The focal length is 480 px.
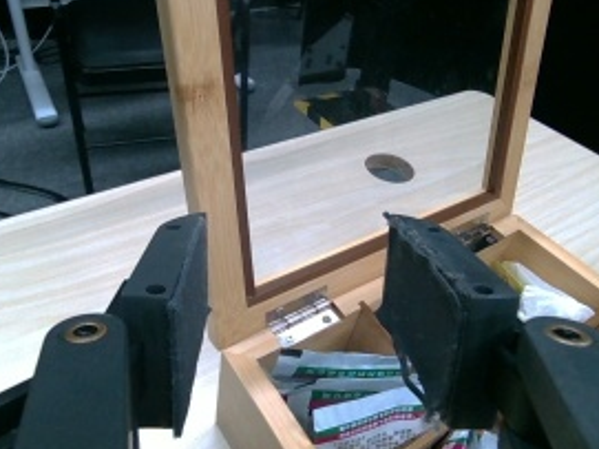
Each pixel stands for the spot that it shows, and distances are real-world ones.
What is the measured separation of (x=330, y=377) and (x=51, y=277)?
8.69 inches

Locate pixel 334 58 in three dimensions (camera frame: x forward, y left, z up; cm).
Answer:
(21.7, -1.5, 7.4)

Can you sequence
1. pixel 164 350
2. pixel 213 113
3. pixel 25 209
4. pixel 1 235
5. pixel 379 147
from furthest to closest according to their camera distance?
pixel 25 209 → pixel 1 235 → pixel 379 147 → pixel 213 113 → pixel 164 350

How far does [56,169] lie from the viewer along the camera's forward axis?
4.475 feet

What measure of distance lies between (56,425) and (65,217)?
362 millimetres

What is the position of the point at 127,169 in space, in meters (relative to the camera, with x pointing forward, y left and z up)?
(1.421, 0.525, 0.168)

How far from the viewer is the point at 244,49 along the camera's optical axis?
0.18 m

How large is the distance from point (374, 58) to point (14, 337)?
26.9 cm

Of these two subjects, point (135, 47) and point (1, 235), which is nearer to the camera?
point (1, 235)

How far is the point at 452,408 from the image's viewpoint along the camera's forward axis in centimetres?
8.0

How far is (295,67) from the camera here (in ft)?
0.67

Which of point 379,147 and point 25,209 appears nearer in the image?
point 379,147

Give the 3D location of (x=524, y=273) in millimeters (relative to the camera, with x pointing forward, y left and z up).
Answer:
(321, -144, -32)

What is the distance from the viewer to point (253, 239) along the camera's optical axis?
0.22 meters

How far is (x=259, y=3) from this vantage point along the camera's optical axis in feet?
0.60

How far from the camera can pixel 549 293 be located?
0.29 m

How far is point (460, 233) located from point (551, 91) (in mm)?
988

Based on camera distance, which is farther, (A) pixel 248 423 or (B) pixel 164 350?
(A) pixel 248 423

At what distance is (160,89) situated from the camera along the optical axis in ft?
5.83

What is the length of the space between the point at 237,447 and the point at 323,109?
0.587 ft

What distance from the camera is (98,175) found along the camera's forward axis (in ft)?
4.52

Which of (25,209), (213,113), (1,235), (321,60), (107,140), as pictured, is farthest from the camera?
(107,140)
